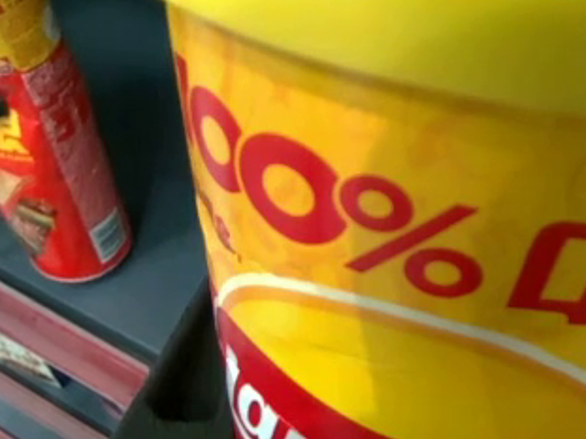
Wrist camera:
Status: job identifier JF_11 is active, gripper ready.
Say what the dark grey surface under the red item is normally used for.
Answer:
holding and displaying goods
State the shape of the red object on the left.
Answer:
a cylinder
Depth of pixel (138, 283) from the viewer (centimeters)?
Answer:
42.7 centimetres.
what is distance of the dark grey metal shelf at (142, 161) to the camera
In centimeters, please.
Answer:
51.5 centimetres.
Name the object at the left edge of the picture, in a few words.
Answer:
a red can with a yellow top
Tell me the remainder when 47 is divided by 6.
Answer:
The remainder is 5.
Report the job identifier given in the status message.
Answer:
The job identifier is JF_11.
